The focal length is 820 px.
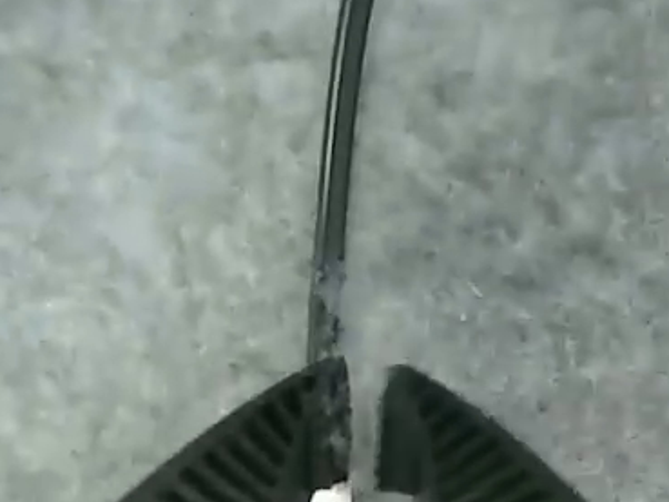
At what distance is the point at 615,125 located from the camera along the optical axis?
0.457ft

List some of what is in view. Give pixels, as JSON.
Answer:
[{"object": "separate black cord", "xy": [349, 95]}]

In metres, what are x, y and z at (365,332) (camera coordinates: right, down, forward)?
(0.006, 0.015, 0.149)

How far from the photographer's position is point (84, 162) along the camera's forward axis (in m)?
0.147

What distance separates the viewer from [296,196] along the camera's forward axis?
14.5 cm

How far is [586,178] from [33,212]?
97 mm

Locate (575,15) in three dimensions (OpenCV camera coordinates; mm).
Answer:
(41, -40, 136)

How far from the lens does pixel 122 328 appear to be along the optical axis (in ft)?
0.498

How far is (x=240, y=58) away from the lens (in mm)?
141

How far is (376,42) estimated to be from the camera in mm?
139

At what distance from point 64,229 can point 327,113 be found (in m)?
0.051

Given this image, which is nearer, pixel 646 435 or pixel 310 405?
pixel 310 405

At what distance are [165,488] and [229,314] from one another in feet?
0.172

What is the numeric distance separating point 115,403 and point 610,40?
0.109 meters

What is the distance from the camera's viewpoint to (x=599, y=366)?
0.147 metres

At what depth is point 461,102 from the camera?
140 millimetres

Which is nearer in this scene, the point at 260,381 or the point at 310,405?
the point at 310,405
